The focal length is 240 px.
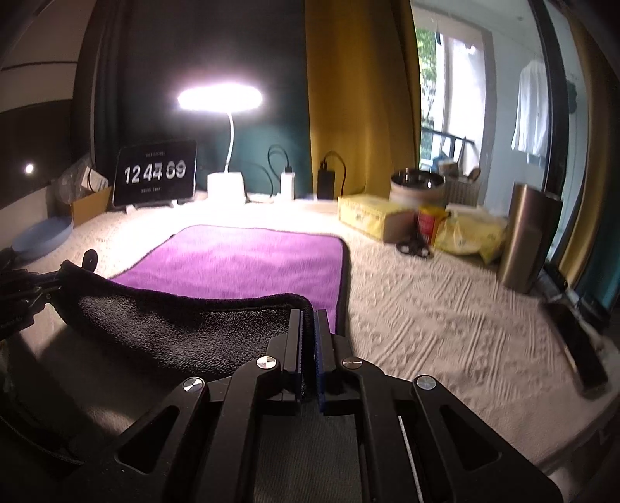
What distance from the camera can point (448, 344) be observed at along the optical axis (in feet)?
0.608

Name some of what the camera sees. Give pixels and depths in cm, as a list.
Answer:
- towel [240,259]: 31.6 cm

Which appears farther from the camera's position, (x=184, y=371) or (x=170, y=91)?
(x=170, y=91)

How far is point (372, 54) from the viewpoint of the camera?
0.372m

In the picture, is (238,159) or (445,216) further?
(238,159)

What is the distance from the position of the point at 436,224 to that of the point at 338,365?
372 millimetres

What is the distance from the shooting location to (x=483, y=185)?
177.0 centimetres

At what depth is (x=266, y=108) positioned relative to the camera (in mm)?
493

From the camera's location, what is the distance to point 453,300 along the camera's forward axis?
24.6 centimetres

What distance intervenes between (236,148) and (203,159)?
112 millimetres

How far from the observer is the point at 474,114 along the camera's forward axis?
5.101 ft

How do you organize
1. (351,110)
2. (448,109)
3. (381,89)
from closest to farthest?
(381,89), (351,110), (448,109)

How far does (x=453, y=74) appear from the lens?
61.58 inches

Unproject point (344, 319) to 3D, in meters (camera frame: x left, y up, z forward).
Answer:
(-0.036, -0.065, 0.223)

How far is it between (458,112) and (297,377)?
2.706 metres

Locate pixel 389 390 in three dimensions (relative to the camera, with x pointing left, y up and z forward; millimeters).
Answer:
(-25, -42, 61)

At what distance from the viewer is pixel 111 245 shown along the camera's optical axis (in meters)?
0.333

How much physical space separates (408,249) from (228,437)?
0.380 m
